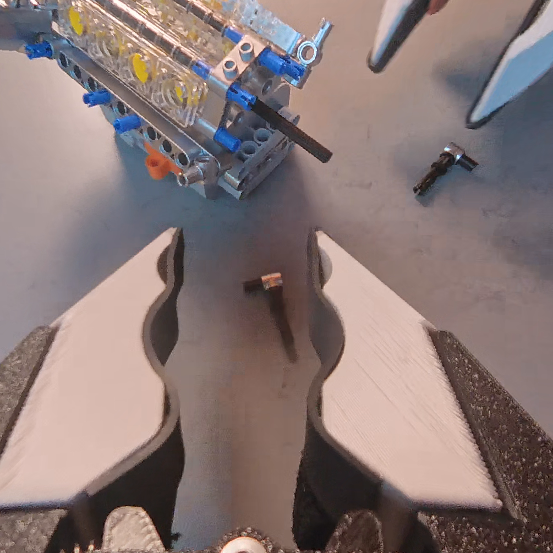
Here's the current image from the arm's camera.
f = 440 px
Q: How far does the camera sit from the brick-built engine block at (158, 64)?
A: Looks like 5.8in.
Q: How far does the camera sit from the black axle at (289, 135)?
A: Looks like 6.2in.
Q: How far does the camera sit from the spot at pixel (10, 331)?
A: Looks like 6.8in.
Q: How far does the camera sit from the spot at pixel (450, 45)?
A: Looks like 9.4in.
Q: How far does the camera sit from the spot at pixel (515, 456)?
A: Looks like 2.8in.
Q: How far does the camera sit from the spot at pixel (269, 57)?
A: Looks like 5.7in.
